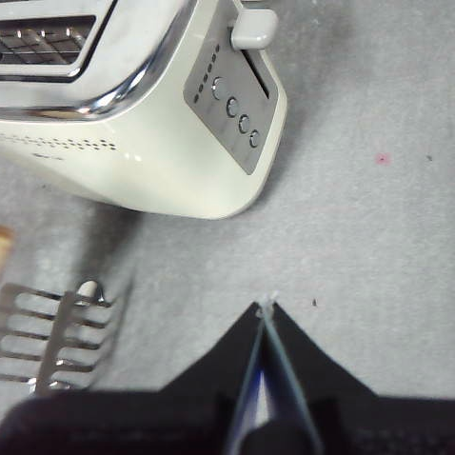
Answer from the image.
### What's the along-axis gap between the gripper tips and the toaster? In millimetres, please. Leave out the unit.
132

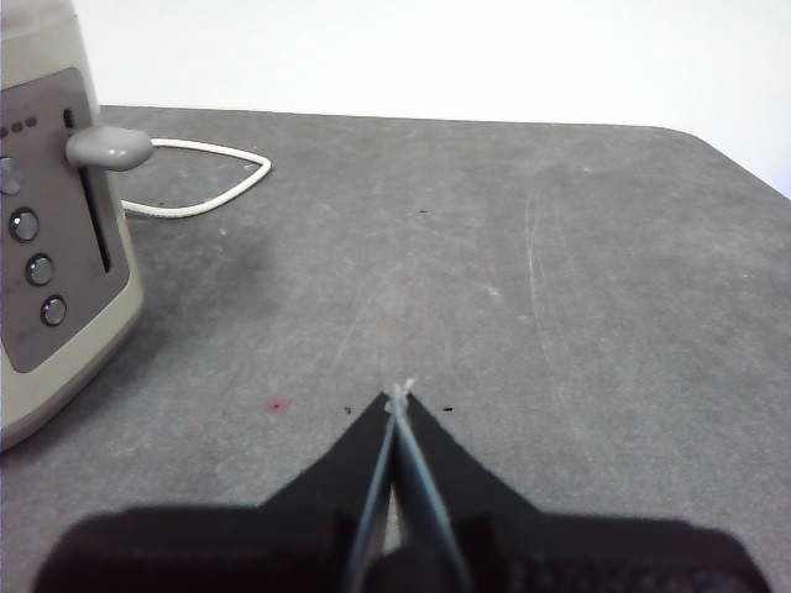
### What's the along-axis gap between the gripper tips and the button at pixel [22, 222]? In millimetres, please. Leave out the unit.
99

